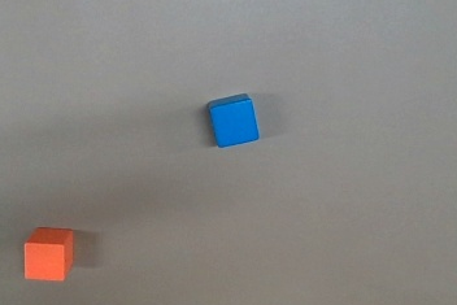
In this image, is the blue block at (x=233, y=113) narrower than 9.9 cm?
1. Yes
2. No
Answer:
1
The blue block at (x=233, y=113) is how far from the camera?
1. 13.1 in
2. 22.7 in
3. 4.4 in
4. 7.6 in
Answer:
2
